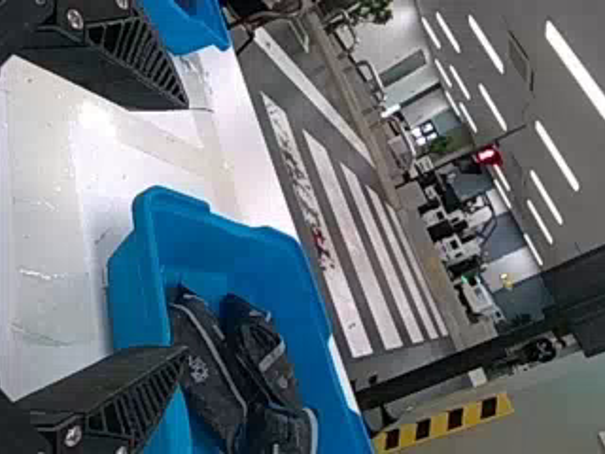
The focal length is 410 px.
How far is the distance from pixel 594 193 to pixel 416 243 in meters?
2.951

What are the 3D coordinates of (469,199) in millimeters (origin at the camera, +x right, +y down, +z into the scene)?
(3471, -569, 8236)

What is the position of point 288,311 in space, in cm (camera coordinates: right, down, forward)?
(-1.5, 9.4, 46.3)

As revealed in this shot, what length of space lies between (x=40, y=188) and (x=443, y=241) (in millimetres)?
8734

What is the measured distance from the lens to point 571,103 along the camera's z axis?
4.534 meters

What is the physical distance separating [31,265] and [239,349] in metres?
0.162

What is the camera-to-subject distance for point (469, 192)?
819.8cm

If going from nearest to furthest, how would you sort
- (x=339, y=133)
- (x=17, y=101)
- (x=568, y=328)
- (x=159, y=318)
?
(x=159, y=318) < (x=17, y=101) < (x=568, y=328) < (x=339, y=133)

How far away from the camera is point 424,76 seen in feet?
23.843

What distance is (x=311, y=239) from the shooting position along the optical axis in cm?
290.8

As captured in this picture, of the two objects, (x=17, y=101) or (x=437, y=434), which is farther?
(x=437, y=434)

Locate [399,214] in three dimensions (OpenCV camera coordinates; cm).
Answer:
(173.1, -21.8, 716.3)

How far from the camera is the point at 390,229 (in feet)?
18.793

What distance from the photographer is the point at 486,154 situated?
21.874 ft

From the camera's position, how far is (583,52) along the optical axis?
3.725 meters

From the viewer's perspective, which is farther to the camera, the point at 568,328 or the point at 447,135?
the point at 447,135

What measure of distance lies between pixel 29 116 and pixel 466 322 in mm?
7443

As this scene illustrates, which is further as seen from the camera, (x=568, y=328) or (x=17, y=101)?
(x=568, y=328)

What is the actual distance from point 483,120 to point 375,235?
383.2 cm

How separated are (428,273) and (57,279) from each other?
23.678 feet

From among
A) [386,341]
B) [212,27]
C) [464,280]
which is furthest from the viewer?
[464,280]

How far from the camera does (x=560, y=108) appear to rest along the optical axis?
16.204ft

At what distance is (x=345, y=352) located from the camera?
2.548 metres
